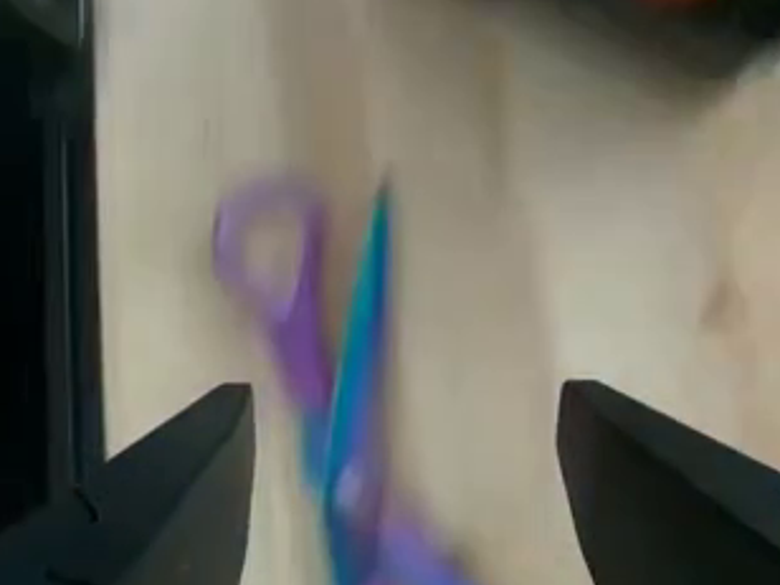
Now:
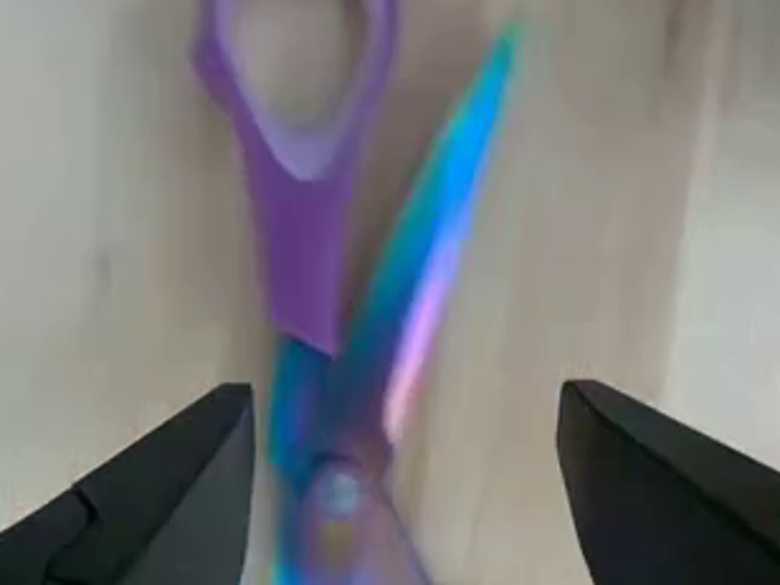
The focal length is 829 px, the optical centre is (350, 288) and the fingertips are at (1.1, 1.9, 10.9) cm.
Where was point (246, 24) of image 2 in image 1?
[246, 245]
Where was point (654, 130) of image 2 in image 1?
[502, 214]
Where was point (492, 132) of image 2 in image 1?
[388, 238]
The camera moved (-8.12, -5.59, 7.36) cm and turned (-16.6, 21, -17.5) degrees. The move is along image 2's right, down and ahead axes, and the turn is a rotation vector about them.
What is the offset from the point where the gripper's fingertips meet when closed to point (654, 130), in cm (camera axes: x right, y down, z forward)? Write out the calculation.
Match in image 1: (502, 214)
Lens distortion: small
Corrected for the turn = (502, 214) rotated by (16.6, -21, 17.5) degrees = (253, -34)
Disparity in x = 253 − 654 = -401 px
Pixels from centre = 253 − 350 = -97 px
Depth = (focal length × move right − pixels from centre × move ahead) / disparity = (829 × (-8.12) − (-97) × 7.36) / (-401) = (-6731.48 − (-713.92)) / (-401) = -6017.56 / (-401) = 15.0 cm
Right of the camera = (x − centre x) × depth / focal length = (654 − 350) × 15.0 / 829 = 5.5 cm
Down from the camera = (y − centre y) × depth / focal length = (130 − 288) × 15.0 / 829 = -2.9 cm
Offset = (right, down, depth) − fingertips = (5.5, -2.9, 15.0) − (1.1, 1.9, 10.9) = (4.4, -4.8, 4.1) cm
Would closing now pinch that exact spot? no
